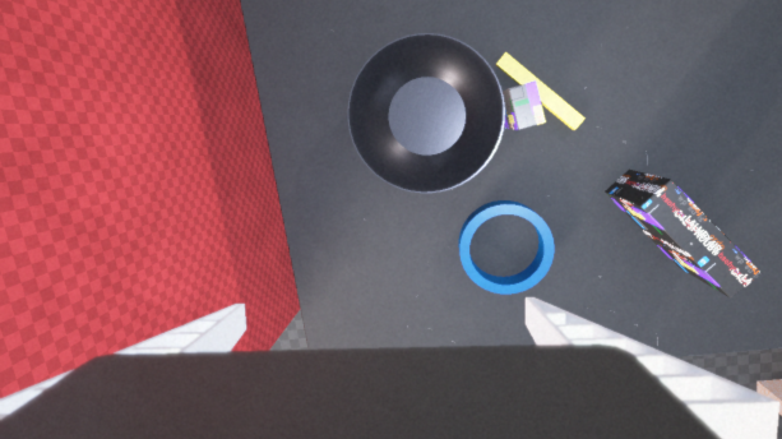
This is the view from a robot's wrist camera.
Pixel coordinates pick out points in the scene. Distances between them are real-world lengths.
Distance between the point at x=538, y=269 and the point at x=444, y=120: 18 cm
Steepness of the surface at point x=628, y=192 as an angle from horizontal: 90°
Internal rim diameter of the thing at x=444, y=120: 14 cm
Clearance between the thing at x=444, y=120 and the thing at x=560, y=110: 3 cm
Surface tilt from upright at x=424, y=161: 49°
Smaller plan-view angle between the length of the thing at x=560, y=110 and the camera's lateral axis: 38°
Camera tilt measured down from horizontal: 75°
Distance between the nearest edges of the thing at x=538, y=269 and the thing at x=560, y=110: 9 cm
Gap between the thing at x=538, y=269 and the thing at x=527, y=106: 8 cm
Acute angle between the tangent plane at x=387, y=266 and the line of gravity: 90°
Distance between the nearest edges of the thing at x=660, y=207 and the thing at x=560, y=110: 7 cm
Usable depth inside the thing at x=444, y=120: 5 cm
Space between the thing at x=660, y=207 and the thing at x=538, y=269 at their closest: 7 cm
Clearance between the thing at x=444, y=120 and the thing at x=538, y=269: 5 cm
